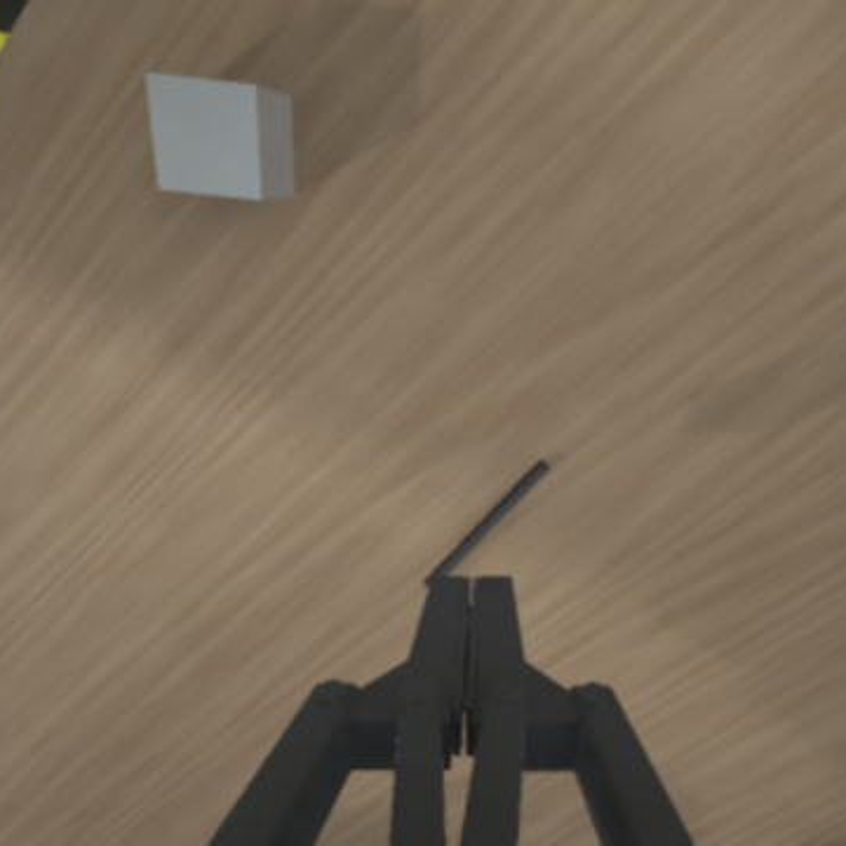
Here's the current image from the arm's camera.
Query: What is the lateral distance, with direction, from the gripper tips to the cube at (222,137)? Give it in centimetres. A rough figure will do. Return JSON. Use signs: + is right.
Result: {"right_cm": -5}
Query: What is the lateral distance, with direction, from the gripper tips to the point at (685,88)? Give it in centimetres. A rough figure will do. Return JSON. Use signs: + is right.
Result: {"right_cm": 5}
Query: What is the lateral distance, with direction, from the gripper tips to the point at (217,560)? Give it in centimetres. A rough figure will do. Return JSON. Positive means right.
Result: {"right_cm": -8}
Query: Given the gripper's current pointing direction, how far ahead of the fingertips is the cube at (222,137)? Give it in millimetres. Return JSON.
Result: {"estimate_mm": 20}
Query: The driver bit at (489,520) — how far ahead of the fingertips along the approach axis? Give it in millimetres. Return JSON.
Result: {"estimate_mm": 39}
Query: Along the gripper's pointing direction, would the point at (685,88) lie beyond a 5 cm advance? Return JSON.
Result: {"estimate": false}
